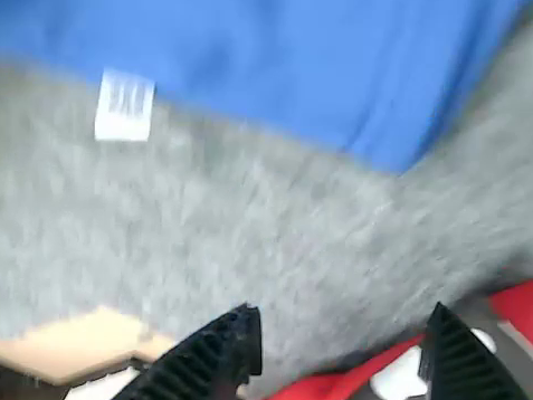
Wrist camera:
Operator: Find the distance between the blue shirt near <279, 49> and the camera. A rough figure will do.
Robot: 15 centimetres.
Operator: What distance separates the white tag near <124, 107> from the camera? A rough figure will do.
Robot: 17 centimetres.
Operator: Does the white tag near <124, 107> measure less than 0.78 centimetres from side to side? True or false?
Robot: False.
